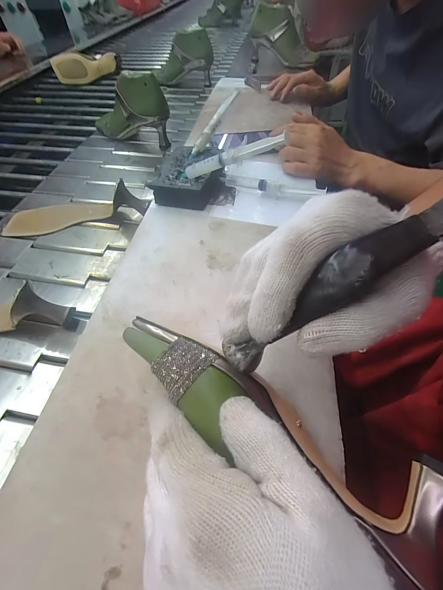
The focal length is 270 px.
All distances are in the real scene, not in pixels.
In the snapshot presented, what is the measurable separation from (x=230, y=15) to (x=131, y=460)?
2.317 meters

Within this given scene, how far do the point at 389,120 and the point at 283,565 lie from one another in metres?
0.708

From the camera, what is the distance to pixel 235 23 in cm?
168.1

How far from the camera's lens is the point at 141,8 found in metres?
1.903

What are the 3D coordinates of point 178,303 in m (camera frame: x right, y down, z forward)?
(-0.047, 0.010, 0.298)

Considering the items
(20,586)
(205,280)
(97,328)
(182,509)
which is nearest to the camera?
(182,509)

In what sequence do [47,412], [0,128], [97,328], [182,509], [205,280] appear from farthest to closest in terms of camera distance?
[0,128] → [205,280] → [97,328] → [47,412] → [182,509]

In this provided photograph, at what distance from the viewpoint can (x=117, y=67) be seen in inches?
40.03

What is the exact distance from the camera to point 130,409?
23.2 centimetres

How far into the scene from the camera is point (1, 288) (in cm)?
38.3

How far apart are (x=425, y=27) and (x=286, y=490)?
659 mm

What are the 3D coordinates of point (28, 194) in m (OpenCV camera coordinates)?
(-0.385, -0.201, 0.538)

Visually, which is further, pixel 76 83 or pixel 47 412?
pixel 76 83

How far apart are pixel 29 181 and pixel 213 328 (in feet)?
1.884

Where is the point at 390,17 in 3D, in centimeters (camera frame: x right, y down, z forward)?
(27.8, -45.7, 44.4)

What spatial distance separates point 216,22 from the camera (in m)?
1.720

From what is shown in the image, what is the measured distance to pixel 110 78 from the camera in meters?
0.987

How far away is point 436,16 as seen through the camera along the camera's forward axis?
0.405 meters

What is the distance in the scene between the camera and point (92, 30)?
1.557 m

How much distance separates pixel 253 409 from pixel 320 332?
5.7cm

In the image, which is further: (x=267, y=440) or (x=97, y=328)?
(x=97, y=328)

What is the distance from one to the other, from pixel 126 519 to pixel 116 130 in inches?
29.55

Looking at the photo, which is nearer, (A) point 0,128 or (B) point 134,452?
(B) point 134,452
